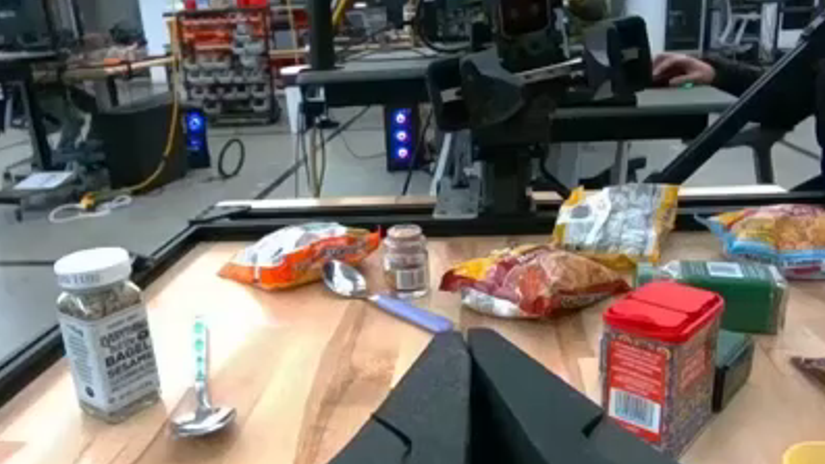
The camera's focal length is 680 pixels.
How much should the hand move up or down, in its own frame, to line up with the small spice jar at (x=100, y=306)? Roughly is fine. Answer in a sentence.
The gripper's vertical error to the small spice jar at (x=100, y=306), expressed in its own frame, is 13 centimetres down.

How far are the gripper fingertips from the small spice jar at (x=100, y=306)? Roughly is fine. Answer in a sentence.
The small spice jar at (x=100, y=306) is 38 centimetres away.

